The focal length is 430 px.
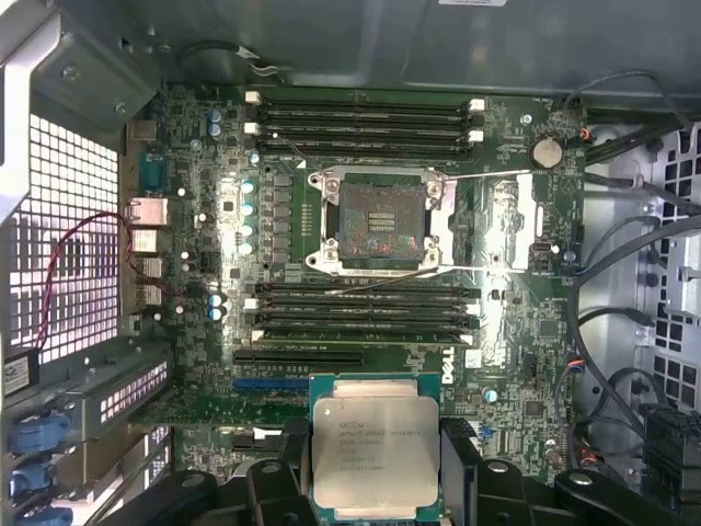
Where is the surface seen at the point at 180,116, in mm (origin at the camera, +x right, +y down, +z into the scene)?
(-118, -105, 298)

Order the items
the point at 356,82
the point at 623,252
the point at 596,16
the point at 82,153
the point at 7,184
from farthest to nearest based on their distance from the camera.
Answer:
the point at 356,82 > the point at 623,252 > the point at 82,153 > the point at 596,16 > the point at 7,184

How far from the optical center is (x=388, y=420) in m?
0.143

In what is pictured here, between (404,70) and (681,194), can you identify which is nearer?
(404,70)

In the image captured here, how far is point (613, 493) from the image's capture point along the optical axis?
9.5 cm

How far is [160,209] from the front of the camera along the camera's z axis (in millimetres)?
272

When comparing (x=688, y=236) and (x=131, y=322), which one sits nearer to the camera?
(x=688, y=236)

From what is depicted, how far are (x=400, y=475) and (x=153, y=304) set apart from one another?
212 millimetres

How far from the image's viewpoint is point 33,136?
18.8cm

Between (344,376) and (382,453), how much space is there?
28 millimetres

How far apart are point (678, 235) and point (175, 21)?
0.292 metres

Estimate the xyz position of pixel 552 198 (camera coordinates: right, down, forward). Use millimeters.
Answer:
(144, -50, 308)

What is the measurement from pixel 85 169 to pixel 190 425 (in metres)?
0.149

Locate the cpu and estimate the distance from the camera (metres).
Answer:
(375, 454), 0.143 metres

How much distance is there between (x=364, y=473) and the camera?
0.471 feet

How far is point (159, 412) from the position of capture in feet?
0.812

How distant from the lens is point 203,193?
11.84 inches

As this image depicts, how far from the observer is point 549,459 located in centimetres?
31.4

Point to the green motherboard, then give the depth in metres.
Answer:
[515, 363], 0.311 metres
